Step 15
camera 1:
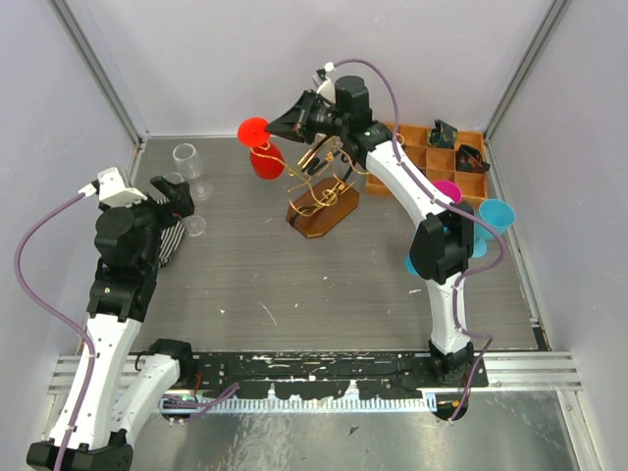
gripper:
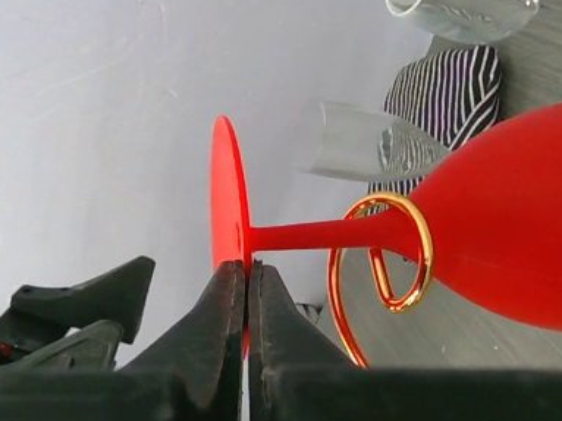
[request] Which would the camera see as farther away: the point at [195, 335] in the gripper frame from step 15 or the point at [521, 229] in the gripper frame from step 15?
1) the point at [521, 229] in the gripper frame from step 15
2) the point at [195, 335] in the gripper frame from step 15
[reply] 1
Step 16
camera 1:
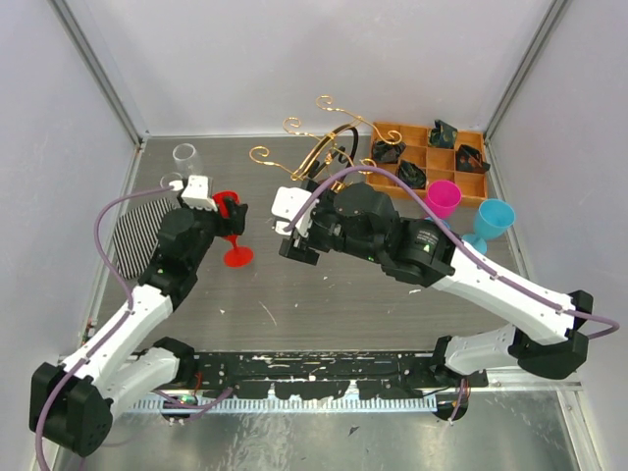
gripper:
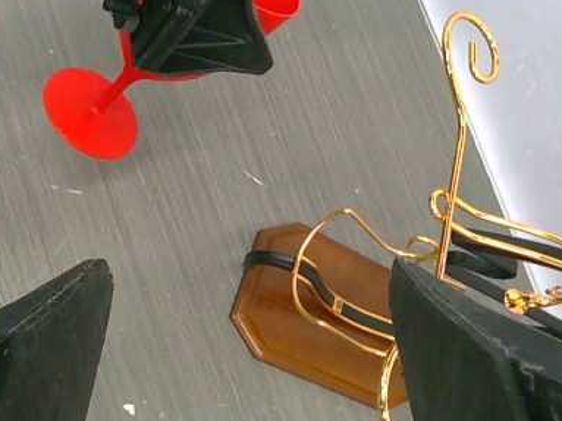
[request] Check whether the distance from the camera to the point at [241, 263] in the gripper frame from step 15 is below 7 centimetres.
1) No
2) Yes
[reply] 1
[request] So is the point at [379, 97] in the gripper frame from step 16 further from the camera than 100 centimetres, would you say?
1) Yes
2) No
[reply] 2
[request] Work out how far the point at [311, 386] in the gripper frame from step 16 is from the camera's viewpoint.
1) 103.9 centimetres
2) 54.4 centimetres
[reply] 2
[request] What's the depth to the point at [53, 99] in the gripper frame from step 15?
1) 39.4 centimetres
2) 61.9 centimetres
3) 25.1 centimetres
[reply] 2
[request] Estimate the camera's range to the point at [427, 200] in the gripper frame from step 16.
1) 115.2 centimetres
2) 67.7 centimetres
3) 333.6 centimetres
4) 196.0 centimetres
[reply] 2
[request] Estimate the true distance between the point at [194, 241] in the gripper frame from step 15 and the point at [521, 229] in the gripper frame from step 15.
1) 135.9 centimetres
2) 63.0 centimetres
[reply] 2
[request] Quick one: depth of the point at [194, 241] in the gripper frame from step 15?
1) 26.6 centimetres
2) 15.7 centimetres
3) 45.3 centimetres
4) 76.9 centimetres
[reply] 4
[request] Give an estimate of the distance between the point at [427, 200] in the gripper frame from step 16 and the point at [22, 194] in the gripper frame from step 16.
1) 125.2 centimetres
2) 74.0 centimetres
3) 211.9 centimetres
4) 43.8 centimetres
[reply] 4
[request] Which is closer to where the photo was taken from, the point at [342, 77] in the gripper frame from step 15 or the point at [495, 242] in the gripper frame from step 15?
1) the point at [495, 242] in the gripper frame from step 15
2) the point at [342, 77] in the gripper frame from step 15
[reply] 1
